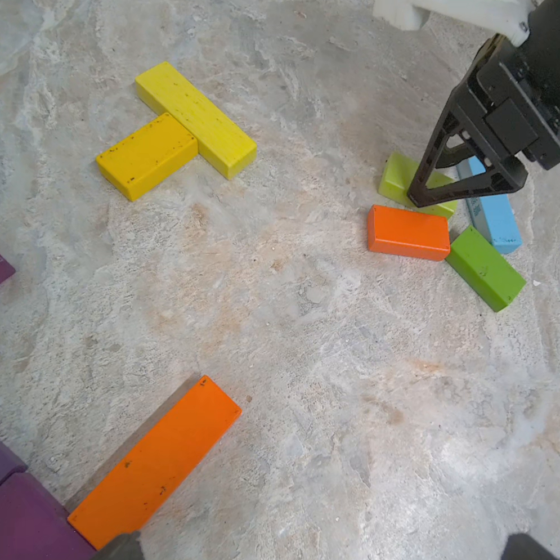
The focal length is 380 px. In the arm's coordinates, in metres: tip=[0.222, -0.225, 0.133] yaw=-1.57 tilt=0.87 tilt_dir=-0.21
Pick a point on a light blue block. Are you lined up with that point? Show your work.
Light blue block: pixel (496, 218)
Going straight down, the gripper lands at: (272, 518)
Error right in the picture ≈ 0.164 m
Error up in the picture ≈ 0.198 m
Picture right, in the arm's axes = (cos(yaw), sin(yaw)) = (cos(-1.57), sin(-1.57)) = (0.001, -1.000)
Picture up, in the arm's axes = (-sin(yaw), cos(yaw)) = (1.000, 0.001)
Move = error right × picture right + error up × picture up = 0.164 × (0.001, -1.000) + 0.198 × (1.000, 0.001) = (0.198, -0.164) m
New position = tip + move = (0.222, -0.225) + (0.198, -0.164) = (0.420, -0.389) m
Length of the move = √(0.198² + (-0.164)²) = 0.257 m
Lined up (within 0.02 m)? 0.257 ≥ 0.02, so no
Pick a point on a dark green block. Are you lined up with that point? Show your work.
Dark green block: pixel (487, 267)
Going straight down, the gripper lands at: (272, 518)
Error right in the picture ≈ 0.149 m
Error up in the picture ≈ 0.156 m
Picture right, in the arm's axes = (cos(yaw), sin(yaw)) = (cos(-1.57), sin(-1.57)) = (0.001, -1.000)
Picture up, in the arm's axes = (-sin(yaw), cos(yaw)) = (1.000, 0.001)
Move = error right × picture right + error up × picture up = 0.149 × (0.001, -1.000) + 0.156 × (1.000, 0.001) = (0.156, -0.149) m
New position = tip + move = (0.222, -0.225) + (0.156, -0.149) = (0.378, -0.374) m
Length of the move = √(0.156² + (-0.149)²) = 0.216 m
Lined up (within 0.02 m)? 0.216 ≥ 0.02, so no
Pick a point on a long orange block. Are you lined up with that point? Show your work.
Long orange block: pixel (156, 463)
Going straight down, the gripper lands at: (272, 518)
Error right in the picture ≈ -0.060 m
Error up in the picture ≈ 0.025 m
Picture right, in the arm's axes = (cos(yaw), sin(yaw)) = (cos(-1.57), sin(-1.57)) = (0.001, -1.000)
Picture up, in the arm's axes = (-sin(yaw), cos(yaw)) = (1.000, 0.001)
Move = error right × picture right + error up × picture up = -0.060 × (0.001, -1.000) + 0.025 × (1.000, 0.001) = (0.025, 0.060) m
New position = tip + move = (0.222, -0.225) + (0.025, 0.060) = (0.247, -0.165) m
Length of the move = √(0.025² + 0.060²) = 0.065 m
Lined up (within 0.02 m)? 0.065 ≥ 0.02, so no
